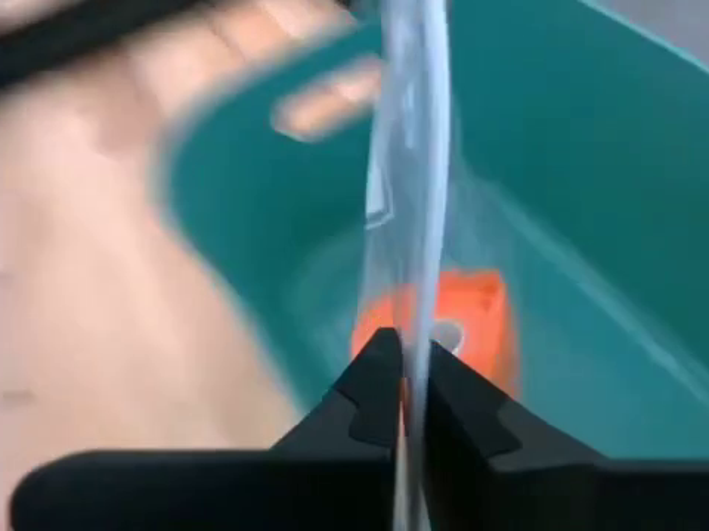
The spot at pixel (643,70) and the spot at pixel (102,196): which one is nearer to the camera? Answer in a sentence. The spot at pixel (643,70) is closer.
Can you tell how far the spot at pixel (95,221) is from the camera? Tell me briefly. Around 32.3 centimetres.
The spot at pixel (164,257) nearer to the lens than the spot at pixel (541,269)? no
